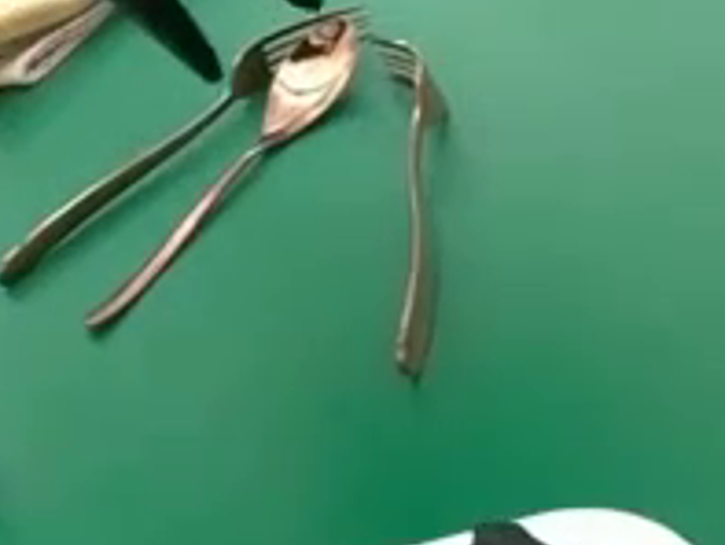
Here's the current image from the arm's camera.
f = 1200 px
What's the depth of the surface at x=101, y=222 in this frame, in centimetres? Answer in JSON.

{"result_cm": 45.2}

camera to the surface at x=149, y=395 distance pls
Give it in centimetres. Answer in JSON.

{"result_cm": 34.8}

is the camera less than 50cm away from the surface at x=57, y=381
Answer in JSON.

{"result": true}

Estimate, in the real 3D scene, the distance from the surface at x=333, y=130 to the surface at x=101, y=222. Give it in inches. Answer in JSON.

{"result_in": 3.7}

